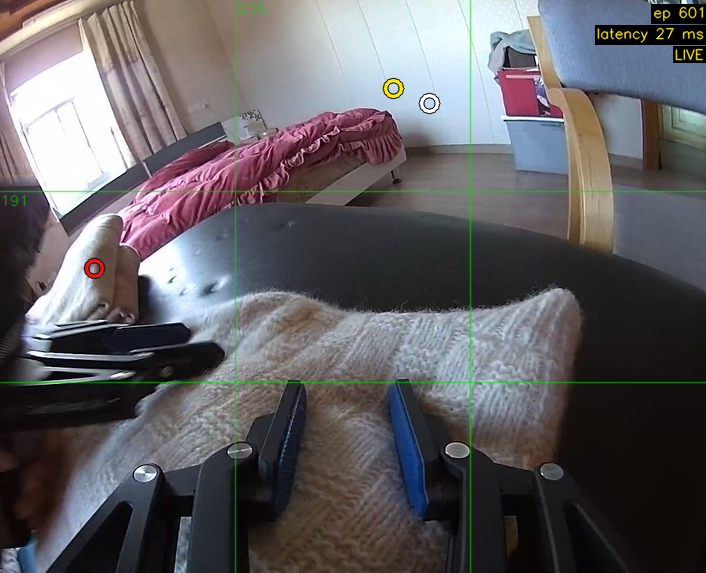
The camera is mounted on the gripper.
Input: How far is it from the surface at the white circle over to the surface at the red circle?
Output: 8 feet
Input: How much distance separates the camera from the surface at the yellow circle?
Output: 7 feet
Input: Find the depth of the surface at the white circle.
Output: 7 feet
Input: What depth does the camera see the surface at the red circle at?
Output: 1 foot
